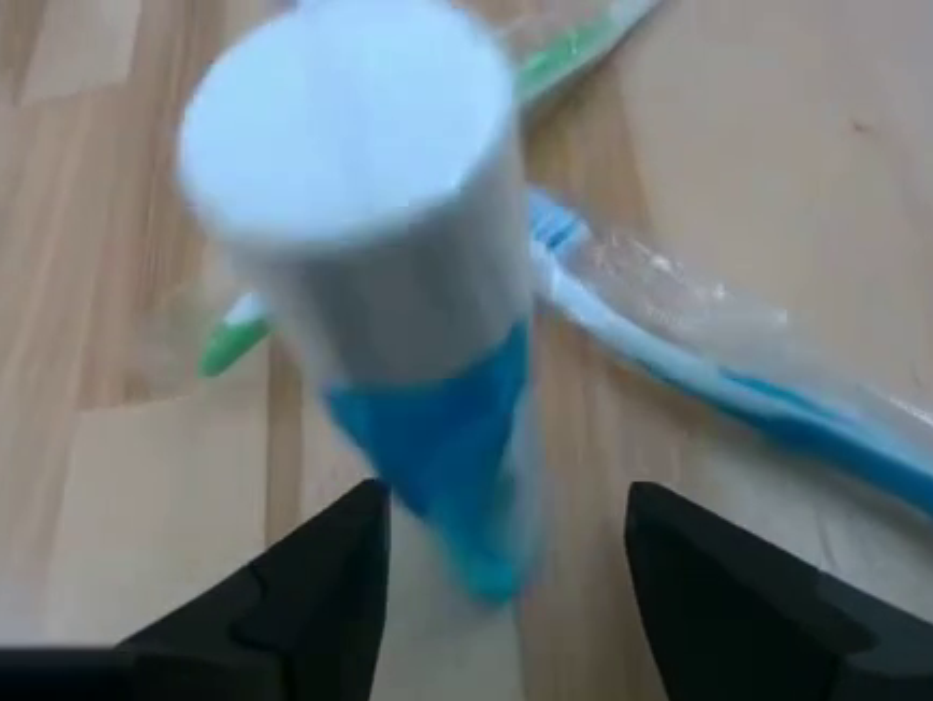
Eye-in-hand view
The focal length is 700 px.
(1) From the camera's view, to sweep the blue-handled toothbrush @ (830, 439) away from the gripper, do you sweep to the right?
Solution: yes
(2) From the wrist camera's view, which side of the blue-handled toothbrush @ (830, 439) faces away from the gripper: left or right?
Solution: right
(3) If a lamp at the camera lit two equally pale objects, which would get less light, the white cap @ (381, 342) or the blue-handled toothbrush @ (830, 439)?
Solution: the blue-handled toothbrush
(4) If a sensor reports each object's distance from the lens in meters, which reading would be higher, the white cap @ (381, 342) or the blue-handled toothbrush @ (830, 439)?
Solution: the blue-handled toothbrush
